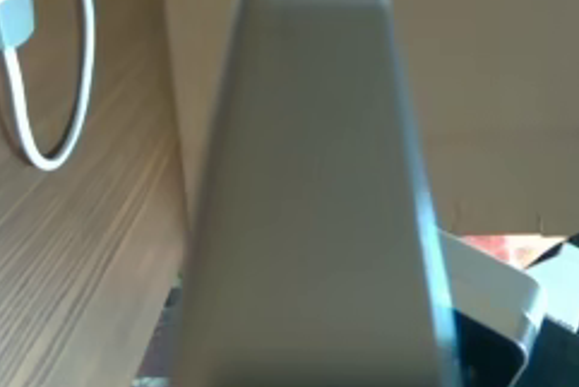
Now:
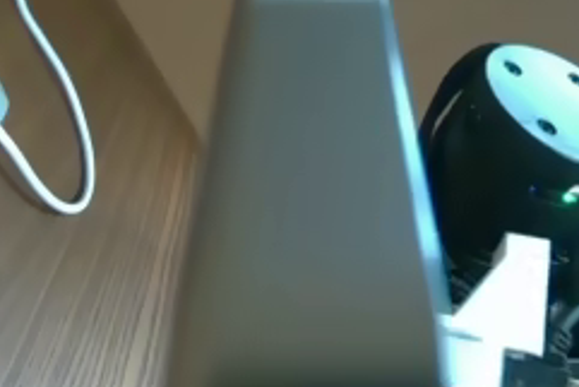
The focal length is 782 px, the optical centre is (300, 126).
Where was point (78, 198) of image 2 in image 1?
[53, 154]
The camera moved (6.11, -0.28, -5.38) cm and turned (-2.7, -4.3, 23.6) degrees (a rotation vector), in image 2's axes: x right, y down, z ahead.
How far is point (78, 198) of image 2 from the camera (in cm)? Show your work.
Same point in image 1: (53, 154)
Lens distortion: small
Corrected for the turn = (53, 154) rotated by (2.7, 4.3, -23.6) degrees = (139, 201)
Disparity in x = 139 - 78 = 61 px
Pixels from centre = 139 - 300 = -161 px
Depth = (focal length * move right - pixels from centre * move ahead) / disparity = (782 * 6.11 - (-161) * (-5.38)) / 61 = (4778.02 - 866.18) / 61 = 3911.84 / 61 = 64.1 cm
